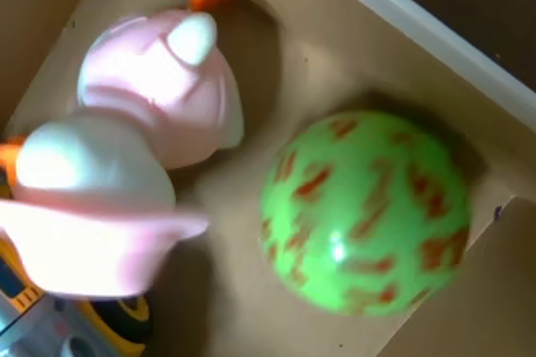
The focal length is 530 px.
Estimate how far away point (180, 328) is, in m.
0.228
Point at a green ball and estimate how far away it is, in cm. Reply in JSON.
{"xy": [365, 199], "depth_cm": 15.8}
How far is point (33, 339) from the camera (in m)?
0.162
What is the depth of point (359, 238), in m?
0.158
